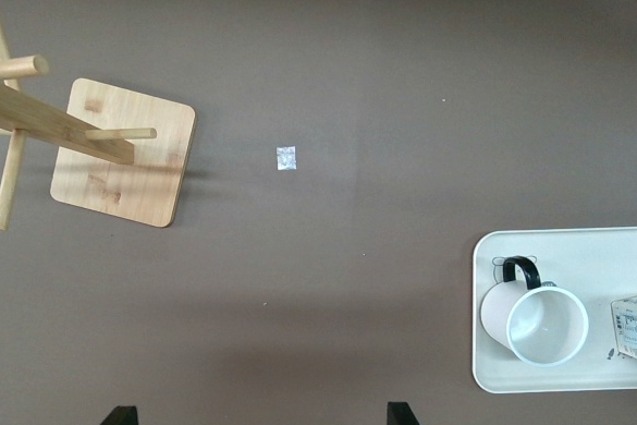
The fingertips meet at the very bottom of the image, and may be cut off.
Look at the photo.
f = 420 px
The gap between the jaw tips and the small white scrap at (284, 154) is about 42.9 centimeters.
